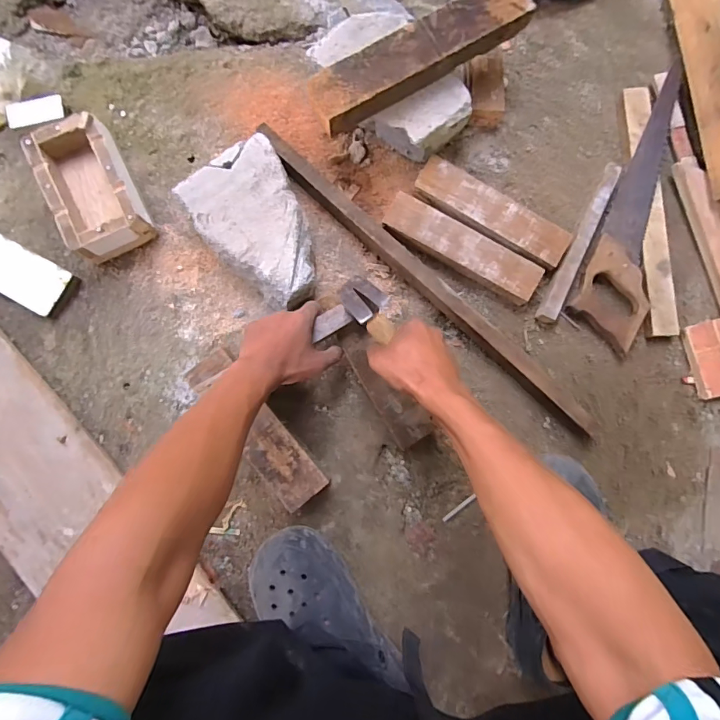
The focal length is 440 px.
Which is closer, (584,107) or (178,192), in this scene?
(178,192)

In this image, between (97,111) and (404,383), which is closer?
(404,383)

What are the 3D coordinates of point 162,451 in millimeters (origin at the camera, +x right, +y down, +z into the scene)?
(-136, 64, 308)

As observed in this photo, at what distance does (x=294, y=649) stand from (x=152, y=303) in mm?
460

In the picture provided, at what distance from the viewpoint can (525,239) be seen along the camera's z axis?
22.99 inches

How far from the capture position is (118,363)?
60.2 cm

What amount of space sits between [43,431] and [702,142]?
0.964 meters

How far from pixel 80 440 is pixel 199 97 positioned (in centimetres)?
50.6

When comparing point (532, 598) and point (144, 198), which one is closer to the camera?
point (532, 598)

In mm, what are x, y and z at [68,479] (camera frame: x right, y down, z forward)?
(-377, 155, 581)

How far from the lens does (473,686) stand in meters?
0.564

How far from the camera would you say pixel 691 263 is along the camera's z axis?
606 millimetres

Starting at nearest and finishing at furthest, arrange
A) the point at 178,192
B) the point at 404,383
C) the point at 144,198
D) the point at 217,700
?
1. the point at 217,700
2. the point at 404,383
3. the point at 178,192
4. the point at 144,198

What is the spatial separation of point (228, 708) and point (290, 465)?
27.5cm

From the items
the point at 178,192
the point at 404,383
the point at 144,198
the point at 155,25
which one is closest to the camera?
the point at 404,383

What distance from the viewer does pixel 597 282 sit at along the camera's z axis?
0.603m

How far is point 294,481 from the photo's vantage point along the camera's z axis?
548 mm

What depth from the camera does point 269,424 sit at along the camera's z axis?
1.818 ft

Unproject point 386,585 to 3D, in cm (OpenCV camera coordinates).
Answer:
(3.5, 29.4, 57.4)

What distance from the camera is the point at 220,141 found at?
630mm

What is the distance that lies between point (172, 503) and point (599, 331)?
0.564 metres

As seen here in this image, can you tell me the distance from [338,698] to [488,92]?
0.722 metres

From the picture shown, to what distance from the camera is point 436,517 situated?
0.590 metres
